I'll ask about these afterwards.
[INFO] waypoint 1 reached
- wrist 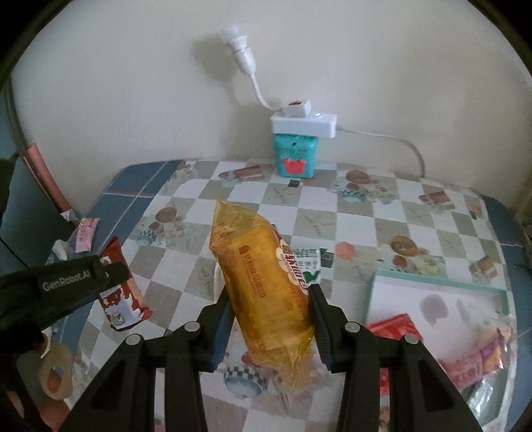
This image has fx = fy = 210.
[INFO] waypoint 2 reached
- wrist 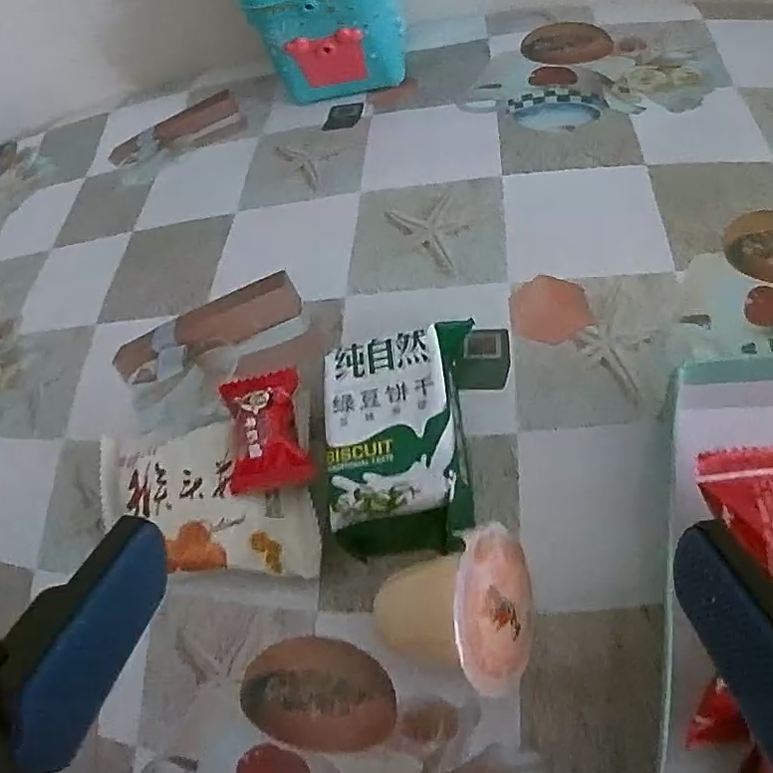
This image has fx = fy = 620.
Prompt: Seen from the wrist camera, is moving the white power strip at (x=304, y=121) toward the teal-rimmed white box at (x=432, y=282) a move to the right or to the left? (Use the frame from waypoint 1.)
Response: right

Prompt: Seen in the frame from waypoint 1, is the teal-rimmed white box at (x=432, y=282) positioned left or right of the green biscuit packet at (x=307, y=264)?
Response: right

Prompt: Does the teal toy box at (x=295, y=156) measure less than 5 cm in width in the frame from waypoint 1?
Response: no

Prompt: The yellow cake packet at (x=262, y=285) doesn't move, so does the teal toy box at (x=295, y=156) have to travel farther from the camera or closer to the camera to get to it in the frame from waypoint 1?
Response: closer

